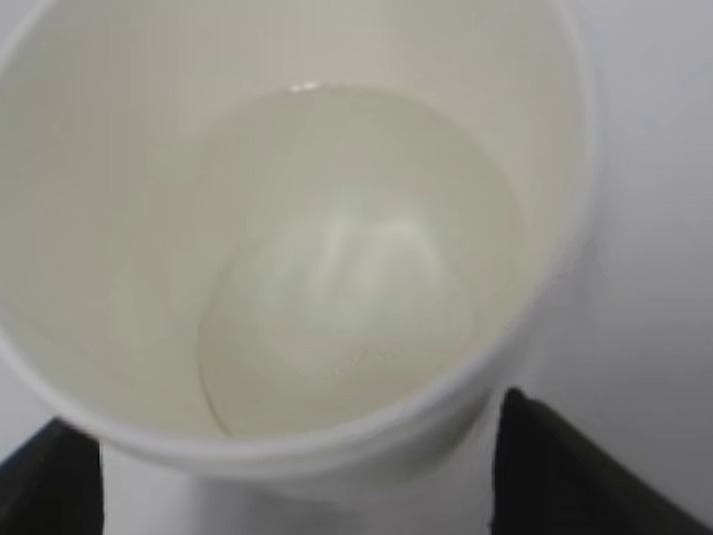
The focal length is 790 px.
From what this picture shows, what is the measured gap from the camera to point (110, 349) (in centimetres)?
11.5

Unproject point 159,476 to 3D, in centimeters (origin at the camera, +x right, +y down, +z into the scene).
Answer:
(-4.2, 4.5, 16.7)

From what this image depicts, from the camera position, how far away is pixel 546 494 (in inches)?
4.17

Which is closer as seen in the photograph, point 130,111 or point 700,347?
point 130,111

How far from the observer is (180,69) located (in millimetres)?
125

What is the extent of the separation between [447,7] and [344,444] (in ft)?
0.221

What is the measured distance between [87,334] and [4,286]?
0.018 m

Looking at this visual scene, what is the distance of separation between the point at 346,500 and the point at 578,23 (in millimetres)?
133

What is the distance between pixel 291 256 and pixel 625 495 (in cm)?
9.8

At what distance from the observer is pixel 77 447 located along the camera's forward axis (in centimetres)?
10.9

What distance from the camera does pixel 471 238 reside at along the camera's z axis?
164 mm

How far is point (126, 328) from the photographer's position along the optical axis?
0.124 meters

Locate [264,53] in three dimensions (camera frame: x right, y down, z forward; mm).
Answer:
(-15, -35, 131)

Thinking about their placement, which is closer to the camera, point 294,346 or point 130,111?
point 130,111

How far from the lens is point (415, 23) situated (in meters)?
0.122

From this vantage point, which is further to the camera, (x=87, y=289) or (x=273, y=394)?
(x=273, y=394)

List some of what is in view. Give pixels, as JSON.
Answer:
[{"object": "cup", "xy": [270, 212]}]

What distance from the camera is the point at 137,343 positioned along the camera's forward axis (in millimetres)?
127
